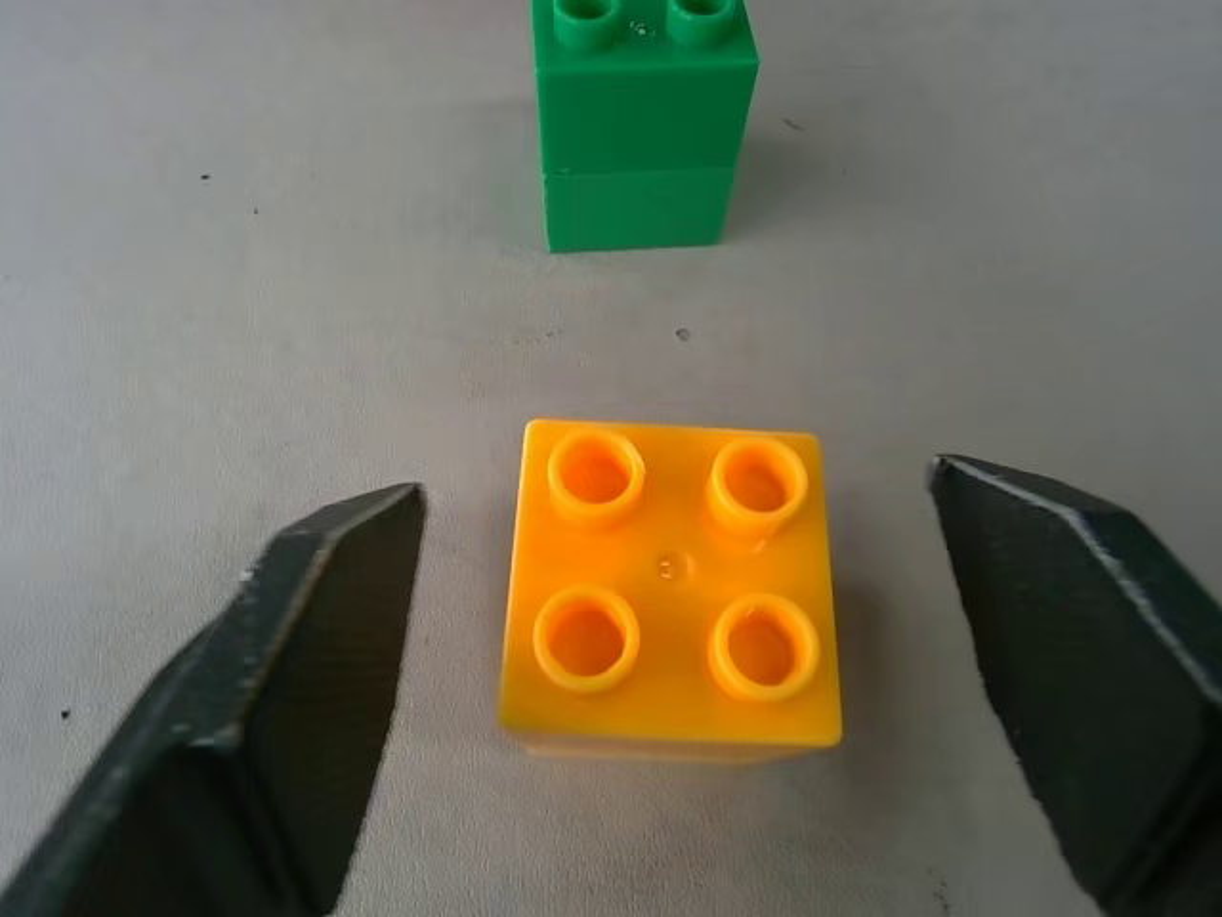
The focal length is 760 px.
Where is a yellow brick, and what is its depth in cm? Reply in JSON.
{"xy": [671, 591], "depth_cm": 8.7}
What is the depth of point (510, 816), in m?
0.098
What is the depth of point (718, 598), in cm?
8.7
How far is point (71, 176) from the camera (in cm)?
14.1
